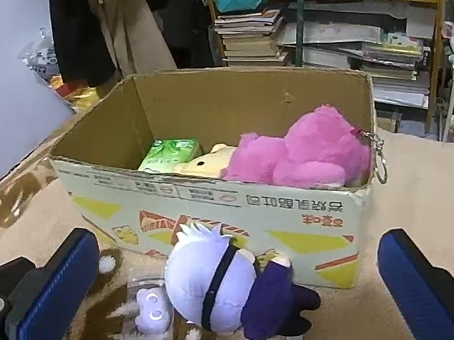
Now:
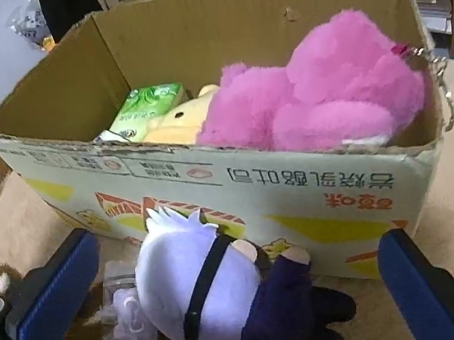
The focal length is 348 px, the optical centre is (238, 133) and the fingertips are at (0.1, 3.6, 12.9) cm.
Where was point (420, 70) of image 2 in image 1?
[367, 145]
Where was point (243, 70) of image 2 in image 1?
[256, 137]
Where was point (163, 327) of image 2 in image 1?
[186, 307]
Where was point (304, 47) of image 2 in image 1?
[296, 127]
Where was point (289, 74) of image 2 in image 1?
[286, 143]
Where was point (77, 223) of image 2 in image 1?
[108, 237]
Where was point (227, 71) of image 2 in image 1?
[244, 137]
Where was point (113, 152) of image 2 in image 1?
[171, 181]
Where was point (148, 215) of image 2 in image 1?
[180, 229]
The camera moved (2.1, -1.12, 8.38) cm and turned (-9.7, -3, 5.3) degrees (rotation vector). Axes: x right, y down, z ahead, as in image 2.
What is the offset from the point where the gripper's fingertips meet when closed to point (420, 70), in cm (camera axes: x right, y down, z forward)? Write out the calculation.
Match in image 1: (367, 145)
Lens distortion: too large to triangulate
Estimated depth ≈ 12.6 cm
Right of the camera ≈ 7.4 cm
Down from the camera ≈ -2.6 cm
Offset = (right, down, depth) − fingertips = (7.4, -2.6, 12.6) − (0.1, 3.6, 12.9) = (7.3, -6.2, -0.3) cm
Is that point where the fingertips would close? no
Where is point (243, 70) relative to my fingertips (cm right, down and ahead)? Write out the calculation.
Match in image 1: (256, 137)
Lens distortion: small
Without the rotation = (256, 137) rotated by (9.7, 3, -5.3) degrees = (272, 75)
Shift in x = 272 − 243 = 29 px
Pixels from centre = 272 − 238 = 34 px
Depth = (focal length × move right − pixels from centre × move ahead) / shift = (348 × 2.1 − 34 × 8.38) / 29 = (730.8 − 284.92) / 29 = 445.88 / 29 = 15.4 cm
Right of the camera = (x − centre x) × depth / focal length = (243 − 238) × 15.4 / 348 = 0.2 cm
Down from the camera = (y − centre y) × depth / focal length = (70 − 133) × 15.4 / 348 = -2.8 cm
Offset = (right, down, depth) − fingertips = (0.2, -2.8, 15.4) − (0.1, 3.6, 12.9) = (0.1, -6.4, 2.5) cm
Is that point where the fingertips would close? no
